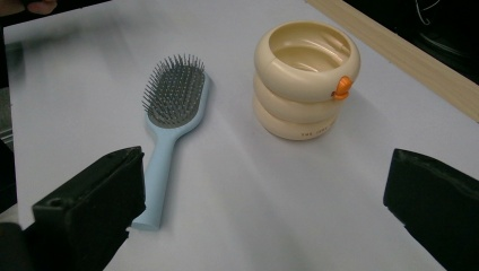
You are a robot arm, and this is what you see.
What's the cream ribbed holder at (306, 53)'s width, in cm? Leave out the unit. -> 9.8
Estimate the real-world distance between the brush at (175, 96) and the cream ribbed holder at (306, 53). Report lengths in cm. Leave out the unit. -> 16.3
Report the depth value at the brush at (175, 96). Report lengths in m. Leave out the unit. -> 0.300
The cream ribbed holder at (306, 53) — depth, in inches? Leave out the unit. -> 11.2
